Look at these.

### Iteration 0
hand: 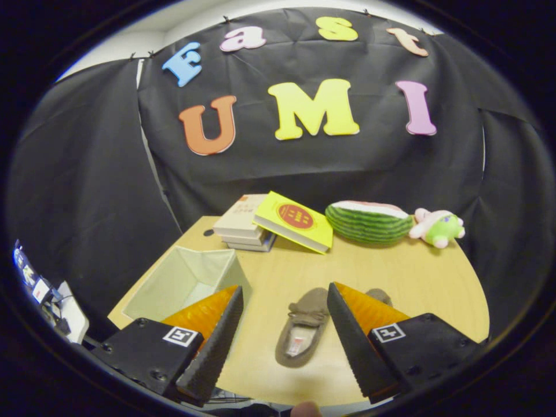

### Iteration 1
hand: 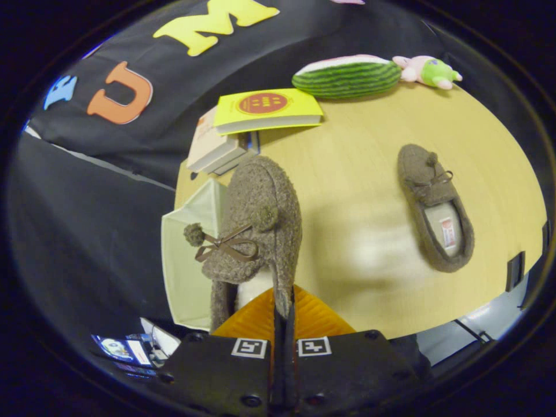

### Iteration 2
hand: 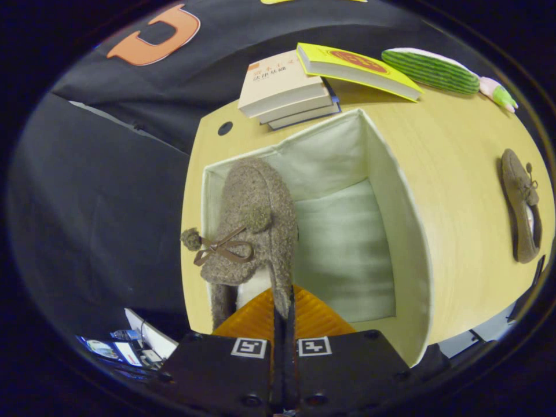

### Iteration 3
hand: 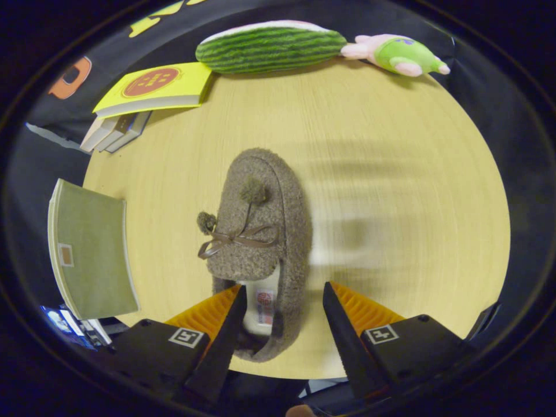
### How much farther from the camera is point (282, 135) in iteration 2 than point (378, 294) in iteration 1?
14.1cm.

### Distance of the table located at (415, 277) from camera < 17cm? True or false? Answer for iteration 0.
False.

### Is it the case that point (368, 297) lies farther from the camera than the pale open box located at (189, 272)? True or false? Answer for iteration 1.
False.

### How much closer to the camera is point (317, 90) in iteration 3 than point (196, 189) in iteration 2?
22.8cm.

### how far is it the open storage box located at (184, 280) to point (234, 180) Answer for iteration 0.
55.5cm.

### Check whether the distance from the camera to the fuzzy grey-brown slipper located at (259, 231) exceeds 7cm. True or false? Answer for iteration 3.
True.

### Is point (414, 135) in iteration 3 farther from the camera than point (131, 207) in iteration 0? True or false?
False.

